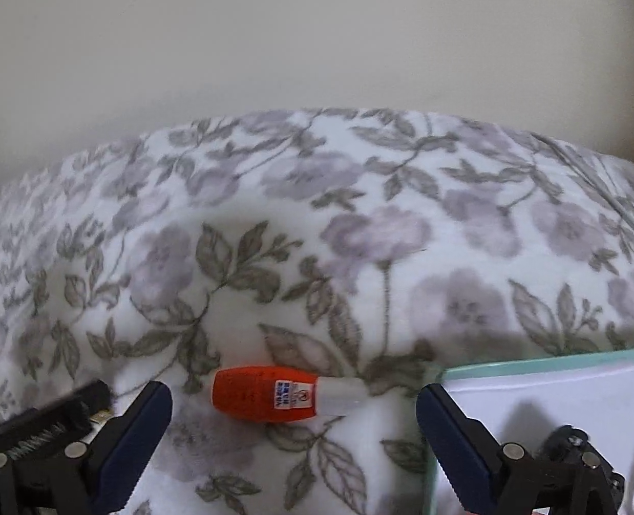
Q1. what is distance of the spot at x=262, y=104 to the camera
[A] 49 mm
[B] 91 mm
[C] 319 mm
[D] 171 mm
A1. [C] 319 mm

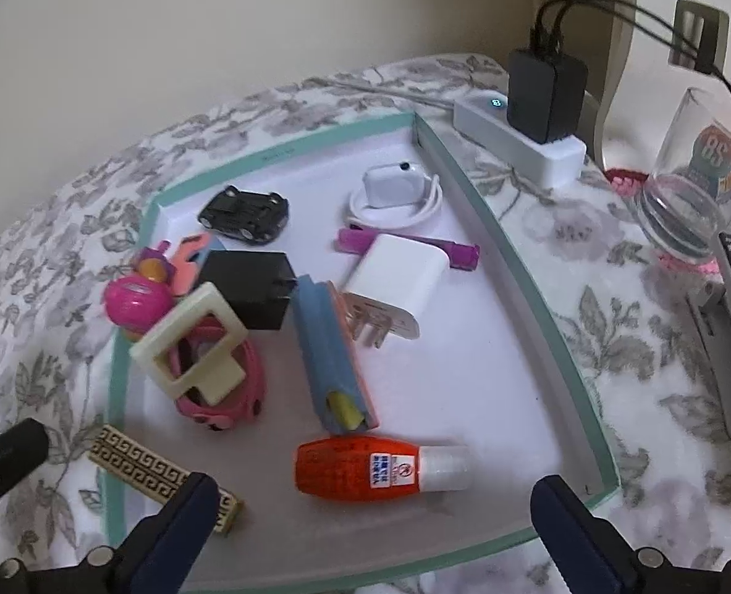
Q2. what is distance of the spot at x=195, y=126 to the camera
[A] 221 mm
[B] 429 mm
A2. [B] 429 mm

